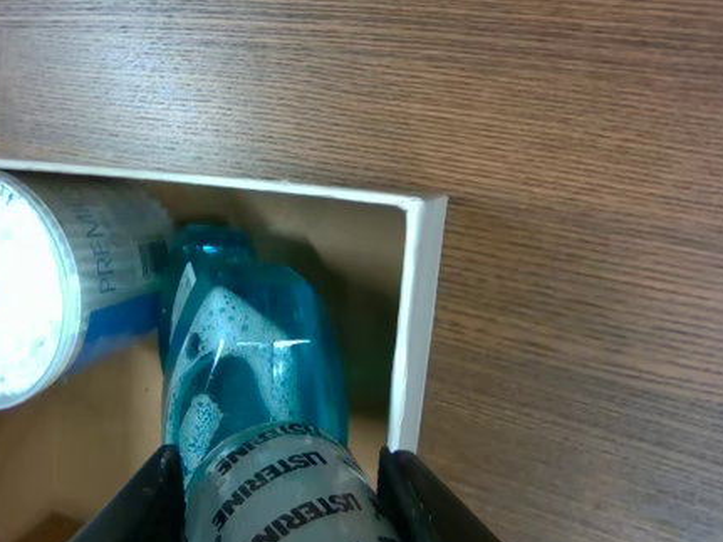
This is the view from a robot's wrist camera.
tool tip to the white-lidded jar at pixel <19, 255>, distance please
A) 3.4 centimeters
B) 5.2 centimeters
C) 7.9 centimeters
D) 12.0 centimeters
D
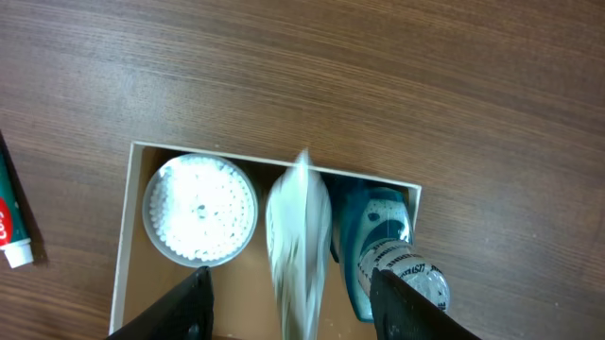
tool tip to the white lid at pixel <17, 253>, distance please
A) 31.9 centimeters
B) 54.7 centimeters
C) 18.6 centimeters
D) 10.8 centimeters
A
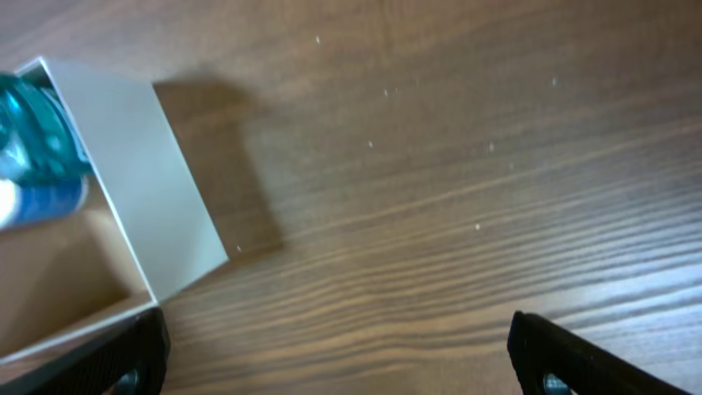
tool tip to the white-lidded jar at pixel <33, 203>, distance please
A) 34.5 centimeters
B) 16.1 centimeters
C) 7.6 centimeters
A
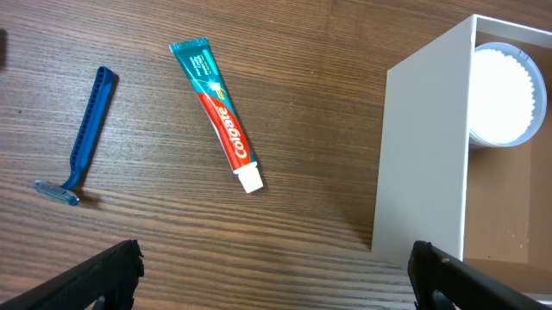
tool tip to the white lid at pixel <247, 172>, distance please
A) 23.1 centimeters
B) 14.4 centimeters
B
